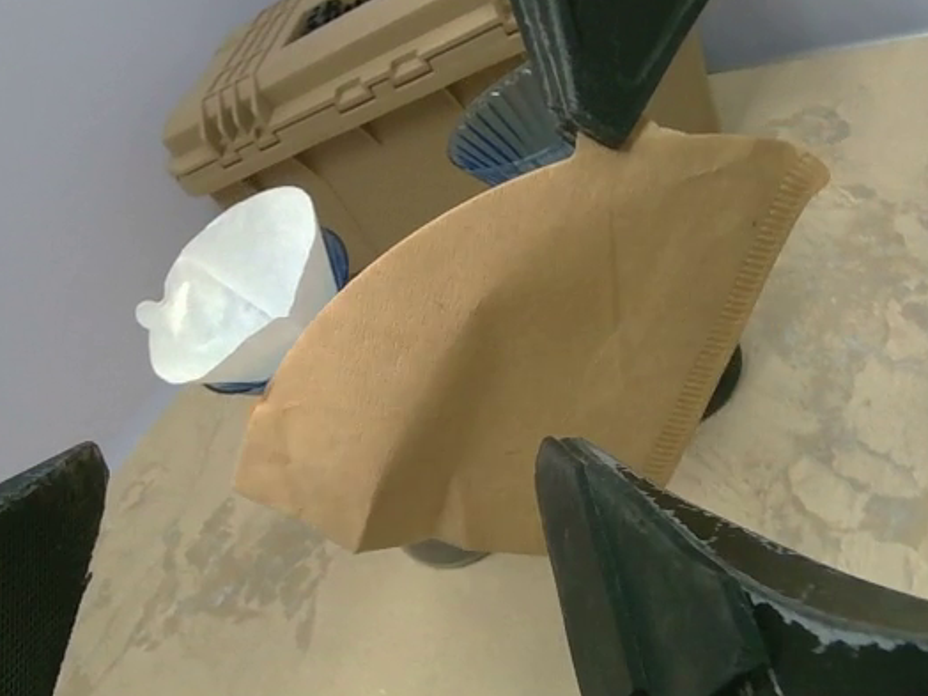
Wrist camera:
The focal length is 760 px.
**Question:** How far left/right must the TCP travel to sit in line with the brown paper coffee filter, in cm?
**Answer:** 4.5 centimeters right

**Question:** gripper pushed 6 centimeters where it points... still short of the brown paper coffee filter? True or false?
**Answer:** false

